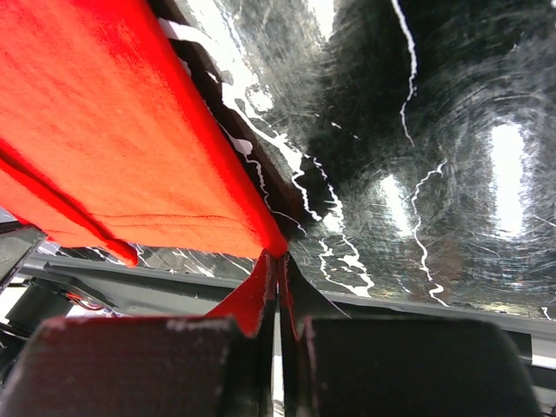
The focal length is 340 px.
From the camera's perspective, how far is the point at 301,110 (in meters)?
0.089

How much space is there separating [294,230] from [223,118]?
0.189 feet

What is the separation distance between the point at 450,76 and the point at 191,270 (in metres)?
0.202

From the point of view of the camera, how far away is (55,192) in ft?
0.597

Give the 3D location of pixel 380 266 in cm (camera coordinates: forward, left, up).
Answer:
(14.0, -4.1, -2.2)

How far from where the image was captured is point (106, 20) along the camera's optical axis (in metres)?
0.078

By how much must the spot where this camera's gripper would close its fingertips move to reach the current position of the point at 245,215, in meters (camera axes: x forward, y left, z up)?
(-0.024, 0.011, 0.018)

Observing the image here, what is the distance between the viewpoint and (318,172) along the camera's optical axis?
106 millimetres

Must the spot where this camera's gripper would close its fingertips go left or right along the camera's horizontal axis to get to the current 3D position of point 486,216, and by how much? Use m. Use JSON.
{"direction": "right", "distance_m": 0.061}

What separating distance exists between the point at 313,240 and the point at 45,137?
116 millimetres

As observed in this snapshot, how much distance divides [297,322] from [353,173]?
4.9cm

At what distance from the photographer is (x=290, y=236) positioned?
0.481 ft

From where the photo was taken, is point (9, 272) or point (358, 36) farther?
point (9, 272)

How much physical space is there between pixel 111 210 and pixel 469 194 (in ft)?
0.531

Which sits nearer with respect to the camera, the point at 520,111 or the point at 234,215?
the point at 520,111

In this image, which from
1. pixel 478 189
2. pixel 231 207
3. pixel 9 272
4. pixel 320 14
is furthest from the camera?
pixel 9 272

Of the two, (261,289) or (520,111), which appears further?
(261,289)

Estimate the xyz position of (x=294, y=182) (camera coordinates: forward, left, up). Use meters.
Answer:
(0.115, -0.004, 0.010)

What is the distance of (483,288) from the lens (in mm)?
127

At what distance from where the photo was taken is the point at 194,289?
0.921 ft

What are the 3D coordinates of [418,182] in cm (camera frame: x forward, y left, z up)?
(9.5, -3.8, 0.8)

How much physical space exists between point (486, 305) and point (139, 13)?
15.4cm

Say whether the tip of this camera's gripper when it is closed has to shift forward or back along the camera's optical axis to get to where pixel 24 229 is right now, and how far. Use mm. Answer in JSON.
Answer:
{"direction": "forward", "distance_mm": 99}

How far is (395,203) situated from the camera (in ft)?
0.347

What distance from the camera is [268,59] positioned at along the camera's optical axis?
81 millimetres

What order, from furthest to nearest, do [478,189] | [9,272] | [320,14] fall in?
[9,272], [478,189], [320,14]

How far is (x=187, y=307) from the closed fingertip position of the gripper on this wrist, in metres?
0.210
